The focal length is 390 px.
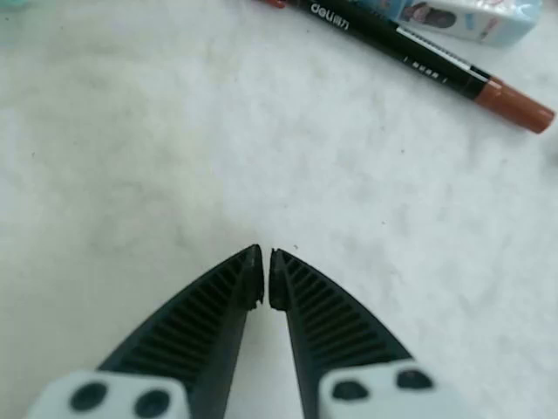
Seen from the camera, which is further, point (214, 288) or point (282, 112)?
point (282, 112)

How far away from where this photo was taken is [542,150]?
164 mm

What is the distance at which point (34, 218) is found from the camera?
161 millimetres

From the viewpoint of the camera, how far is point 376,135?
0.17 meters

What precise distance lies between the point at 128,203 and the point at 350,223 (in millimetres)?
91

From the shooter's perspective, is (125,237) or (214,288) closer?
(214,288)

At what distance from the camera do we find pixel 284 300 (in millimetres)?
123

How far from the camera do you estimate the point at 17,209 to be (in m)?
0.16

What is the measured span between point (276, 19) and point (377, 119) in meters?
0.06

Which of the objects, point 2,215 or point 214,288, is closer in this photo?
point 214,288

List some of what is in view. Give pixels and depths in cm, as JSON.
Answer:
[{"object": "pen", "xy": [409, 57], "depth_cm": 16.7}]

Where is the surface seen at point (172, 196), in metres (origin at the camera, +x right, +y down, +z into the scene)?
(-0.048, -0.005, 0.163)

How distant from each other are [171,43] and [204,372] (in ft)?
0.47

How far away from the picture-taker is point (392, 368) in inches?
3.15

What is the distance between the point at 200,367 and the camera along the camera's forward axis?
8.8 centimetres

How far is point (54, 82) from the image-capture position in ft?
0.56

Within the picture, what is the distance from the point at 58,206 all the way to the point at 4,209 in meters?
0.02

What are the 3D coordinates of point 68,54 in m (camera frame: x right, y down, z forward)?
(-0.097, -0.068, 0.173)
